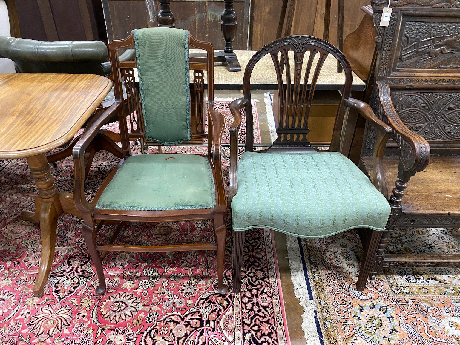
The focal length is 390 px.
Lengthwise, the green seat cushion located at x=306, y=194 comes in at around 0.54m.
